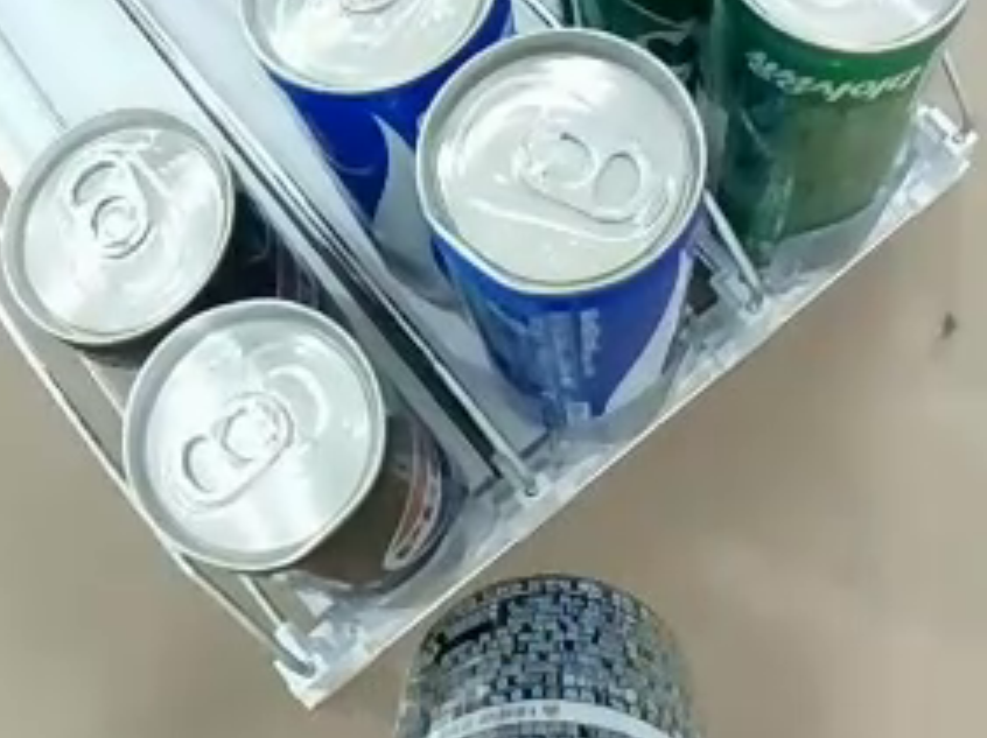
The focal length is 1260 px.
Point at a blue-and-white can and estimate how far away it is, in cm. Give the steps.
Location: (565, 162)
Endpoints: (432, 230), (694, 230)
Size in the image = 694 - 432 = 262 px
Physical size ~ 4.6 cm
Depth = focal length * physical size / size in the image = 1260 * 4.6 / 262 = 22.1 cm
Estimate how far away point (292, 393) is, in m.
0.234
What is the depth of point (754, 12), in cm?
22.2
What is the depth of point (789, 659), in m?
0.343
